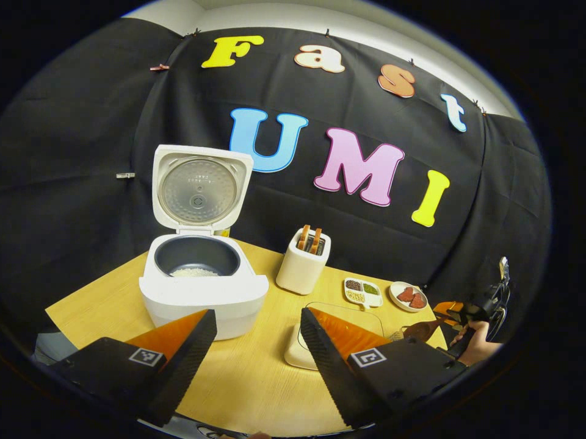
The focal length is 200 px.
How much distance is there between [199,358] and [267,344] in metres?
0.353

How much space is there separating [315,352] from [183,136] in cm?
92.5

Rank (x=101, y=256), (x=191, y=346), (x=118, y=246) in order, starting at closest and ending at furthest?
(x=191, y=346) < (x=101, y=256) < (x=118, y=246)

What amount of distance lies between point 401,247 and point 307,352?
2.266 ft

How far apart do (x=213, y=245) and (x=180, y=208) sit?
0.140 m

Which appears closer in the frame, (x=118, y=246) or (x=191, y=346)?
(x=191, y=346)

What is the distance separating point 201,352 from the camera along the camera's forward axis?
0.089 metres

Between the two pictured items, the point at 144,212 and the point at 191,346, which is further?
the point at 144,212

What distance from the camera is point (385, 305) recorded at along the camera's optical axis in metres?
0.591

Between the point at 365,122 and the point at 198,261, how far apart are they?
840mm

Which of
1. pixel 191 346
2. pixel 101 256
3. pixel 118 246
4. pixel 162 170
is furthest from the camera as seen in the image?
pixel 118 246

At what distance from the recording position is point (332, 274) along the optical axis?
736mm

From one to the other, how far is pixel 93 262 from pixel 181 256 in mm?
675

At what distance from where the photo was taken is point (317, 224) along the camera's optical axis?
796 mm

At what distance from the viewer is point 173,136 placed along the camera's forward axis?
0.692m

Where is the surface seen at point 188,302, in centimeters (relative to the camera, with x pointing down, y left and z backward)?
(14.0, 14.8, -23.1)

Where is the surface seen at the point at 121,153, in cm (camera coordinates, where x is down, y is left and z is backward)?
(-36.8, 77.4, -59.8)

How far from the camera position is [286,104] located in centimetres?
67.4

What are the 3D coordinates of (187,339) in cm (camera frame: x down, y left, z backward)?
(8.2, 5.8, -8.1)

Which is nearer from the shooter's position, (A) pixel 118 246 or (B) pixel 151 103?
(B) pixel 151 103

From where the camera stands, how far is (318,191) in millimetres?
763

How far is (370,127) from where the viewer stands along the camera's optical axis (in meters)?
0.677

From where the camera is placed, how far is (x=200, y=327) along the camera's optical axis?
0.333ft
